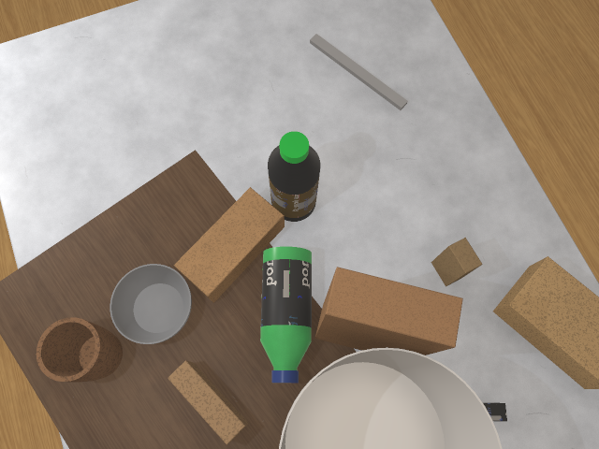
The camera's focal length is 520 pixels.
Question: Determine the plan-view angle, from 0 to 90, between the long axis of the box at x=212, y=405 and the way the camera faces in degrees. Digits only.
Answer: 47

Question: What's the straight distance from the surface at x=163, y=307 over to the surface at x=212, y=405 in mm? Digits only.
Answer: 140

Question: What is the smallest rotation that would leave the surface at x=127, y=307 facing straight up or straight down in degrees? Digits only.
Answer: 57

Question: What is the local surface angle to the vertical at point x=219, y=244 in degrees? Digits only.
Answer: 90

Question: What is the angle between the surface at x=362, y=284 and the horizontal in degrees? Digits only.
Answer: 0

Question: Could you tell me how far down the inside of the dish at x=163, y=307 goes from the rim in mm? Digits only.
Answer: 36

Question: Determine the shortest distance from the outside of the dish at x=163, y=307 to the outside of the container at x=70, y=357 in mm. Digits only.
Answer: 9

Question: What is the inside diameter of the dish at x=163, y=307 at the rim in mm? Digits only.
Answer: 89

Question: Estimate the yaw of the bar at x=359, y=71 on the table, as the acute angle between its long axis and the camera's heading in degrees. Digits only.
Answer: 51

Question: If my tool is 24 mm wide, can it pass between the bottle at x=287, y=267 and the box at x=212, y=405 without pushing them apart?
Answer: Yes.

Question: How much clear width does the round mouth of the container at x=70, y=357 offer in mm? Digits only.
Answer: 54

